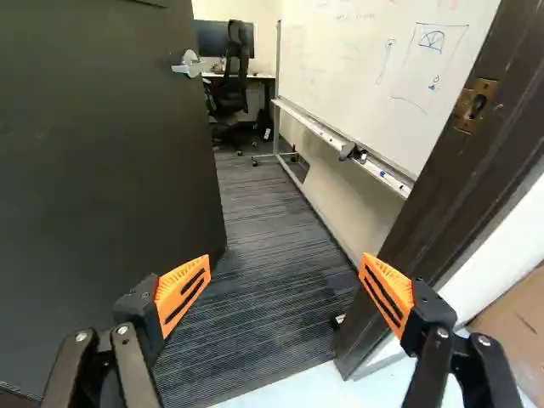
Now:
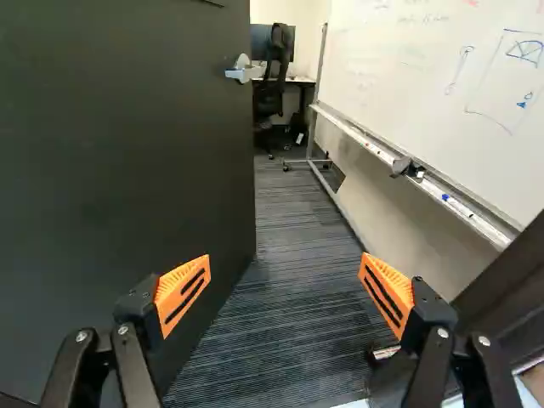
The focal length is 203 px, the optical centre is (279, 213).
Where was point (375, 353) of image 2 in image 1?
[337, 318]
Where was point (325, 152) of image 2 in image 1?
[292, 145]
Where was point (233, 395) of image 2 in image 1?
[210, 374]
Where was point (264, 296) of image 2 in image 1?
[237, 283]
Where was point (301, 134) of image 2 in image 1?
[268, 130]
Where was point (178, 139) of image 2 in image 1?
[129, 131]
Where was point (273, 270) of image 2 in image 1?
[245, 259]
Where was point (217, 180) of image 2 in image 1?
[175, 171]
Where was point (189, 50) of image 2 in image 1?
[132, 47]
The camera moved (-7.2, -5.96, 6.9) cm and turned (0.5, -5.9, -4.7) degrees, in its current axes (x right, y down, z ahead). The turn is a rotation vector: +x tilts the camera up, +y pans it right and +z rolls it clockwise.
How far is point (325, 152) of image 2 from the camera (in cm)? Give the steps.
Same point in image 1: (292, 145)
Lens distortion: small
Corrected for the turn = (292, 145) rotated by (-0.5, 5.9, 4.7) degrees = (319, 148)
Parallax in x = 319 - 325 = -6 px, too small to triangulate
Estimated depth ~ 249.4 cm
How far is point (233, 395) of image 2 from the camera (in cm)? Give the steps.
Same point in image 1: (210, 374)
Lens distortion: small
Corrected for the turn = (210, 374) rotated by (-0.5, 5.9, 4.7) degrees = (220, 366)
Parallax in y = 366 - 395 = -29 px
Pixels from centre = 366 - 213 = 153 px
Depth = (focal length * move down - pixels from centre * move ahead) / parallax = (203 * (-5.96) - 153 * 6.9) / (-29) = (-1209.88 - 1055.7) / (-29) = -2265.58 / (-29) = 78.1 cm
